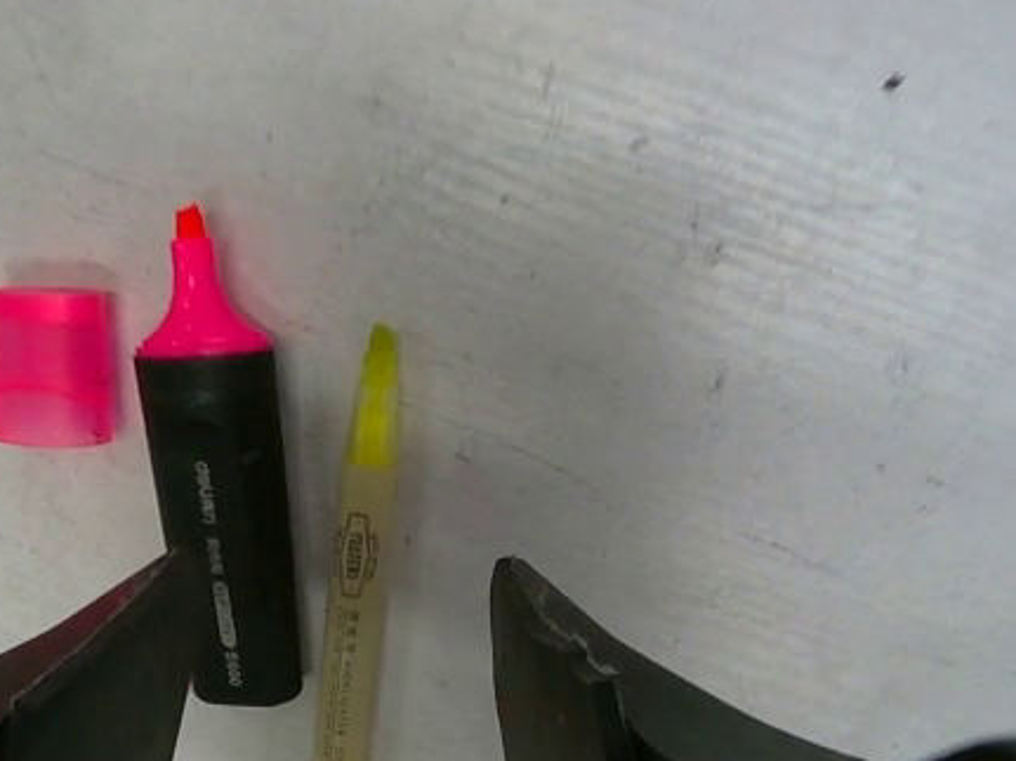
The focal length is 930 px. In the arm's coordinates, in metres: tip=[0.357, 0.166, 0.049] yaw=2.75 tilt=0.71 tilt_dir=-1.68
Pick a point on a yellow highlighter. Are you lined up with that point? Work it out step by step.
Yellow highlighter: pixel (366, 488)
Going straight down, the gripper lands at: (384, 532)
Error right in the image ≈ -0.003 m
Error up in the image ≈ 0.008 m
Image right, in the arm's axes = (cos(yaw), sin(yaw)) = (cos(2.75), sin(2.75)) = (-0.924, 0.382)
Image up, in the arm's axes = (-sin(yaw), cos(yaw)) = (-0.382, -0.924)
Move = error right × image right + error up × image up = -0.003 × (-0.924, 0.382) + 0.008 × (-0.382, -0.924) = (0.000, -0.009) m
Goal = tip + move = (0.357, 0.166) + (0.000, -0.009) = (0.357, 0.157) m
Distance to move = √(0.000² + (-0.009)²) = 0.009 m
Lined up (within 0.02 m)? 0.009 < 0.02, so yes
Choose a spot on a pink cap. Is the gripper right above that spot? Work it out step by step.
Pink cap: pixel (45, 335)
Going straight down, the gripper lands at: (384, 532)
Error right in the image ≈ -0.066 m
Error up in the image ≈ 0.036 m
Image right, in the arm's axes = (cos(yaw), sin(yaw)) = (cos(2.75), sin(2.75)) = (-0.924, 0.382)
Image up, in the arm's axes = (-sin(yaw), cos(yaw)) = (-0.382, -0.924)
Move = error right × image right + error up × image up = -0.066 × (-0.924, 0.382) + 0.036 × (-0.382, -0.924) = (0.047, -0.058) m
Goal = tip + move = (0.357, 0.166) + (0.047, -0.058) = (0.404, 0.108) m
Distance to move = √(0.047² + (-0.058)²) = 0.075 m
Lined up (within 0.02 m)? 0.075 ≥ 0.02, so no
